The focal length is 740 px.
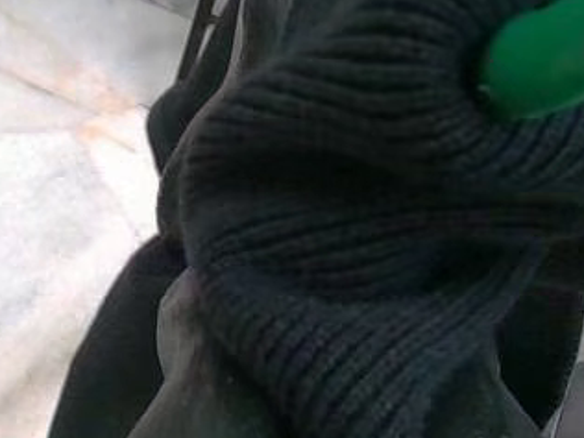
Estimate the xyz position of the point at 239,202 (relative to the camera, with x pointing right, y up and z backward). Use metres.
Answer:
(-0.005, 0.001, -0.065)

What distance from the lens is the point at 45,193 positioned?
0.946 m

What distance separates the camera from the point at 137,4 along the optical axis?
1170 millimetres

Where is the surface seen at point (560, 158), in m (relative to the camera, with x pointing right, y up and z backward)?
(0.022, 0.005, -0.064)

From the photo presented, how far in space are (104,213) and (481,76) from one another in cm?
94.1

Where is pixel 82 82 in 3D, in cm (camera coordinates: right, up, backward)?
(-30.4, 19.5, -105.6)

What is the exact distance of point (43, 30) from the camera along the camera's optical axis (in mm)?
1081

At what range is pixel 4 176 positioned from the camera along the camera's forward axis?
0.937m

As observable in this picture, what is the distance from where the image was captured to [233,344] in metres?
0.062

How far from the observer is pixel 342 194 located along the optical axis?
0.061 meters

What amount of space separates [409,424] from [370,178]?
0.065ft

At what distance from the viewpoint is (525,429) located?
6.3 cm

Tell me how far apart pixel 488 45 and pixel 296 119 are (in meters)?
0.018

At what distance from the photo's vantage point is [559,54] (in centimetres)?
6.8

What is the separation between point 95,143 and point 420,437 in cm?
100.2

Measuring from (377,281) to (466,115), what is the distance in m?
0.015

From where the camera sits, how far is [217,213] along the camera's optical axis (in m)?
0.065

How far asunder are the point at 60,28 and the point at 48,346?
500mm
